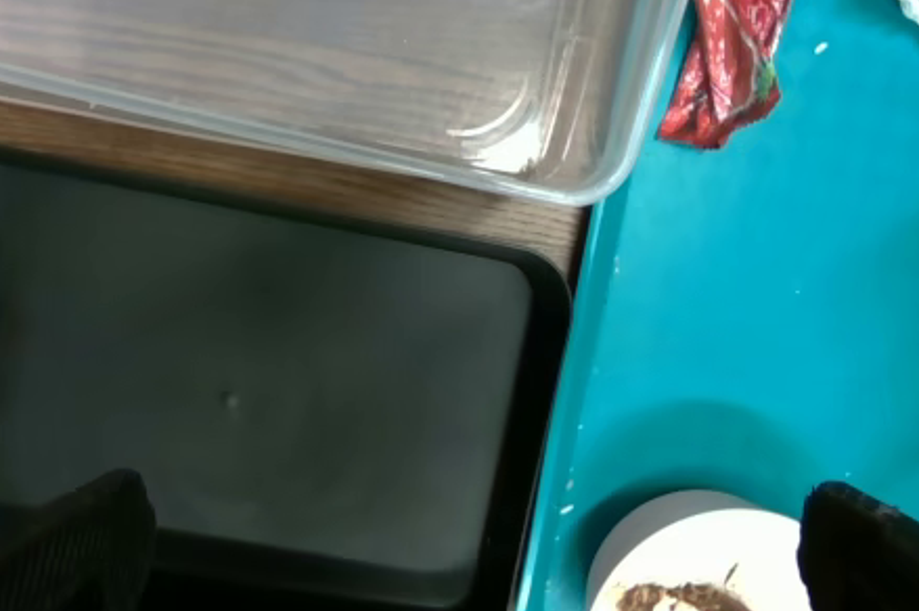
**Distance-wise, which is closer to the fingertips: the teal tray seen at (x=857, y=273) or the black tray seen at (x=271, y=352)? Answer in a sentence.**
The black tray is the nearer one.

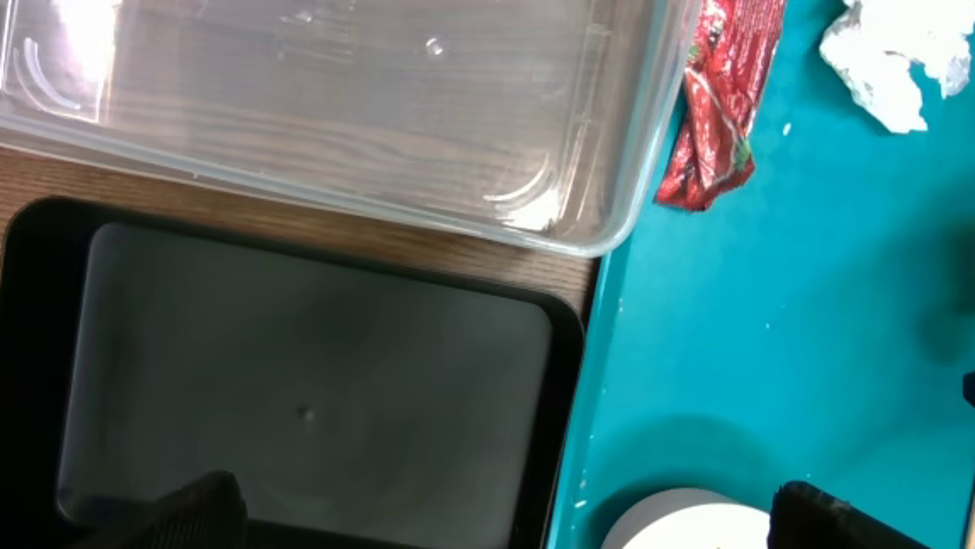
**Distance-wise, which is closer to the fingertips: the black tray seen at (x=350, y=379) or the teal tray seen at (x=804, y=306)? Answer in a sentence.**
The black tray is the nearer one.

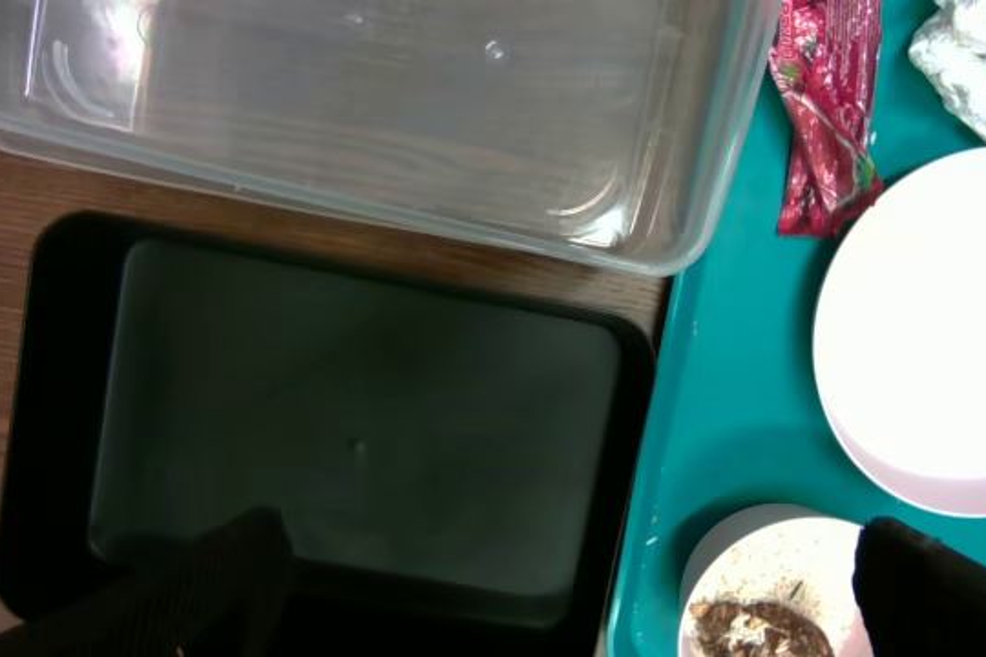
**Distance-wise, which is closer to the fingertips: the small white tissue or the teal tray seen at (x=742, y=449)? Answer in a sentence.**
The teal tray is the nearer one.

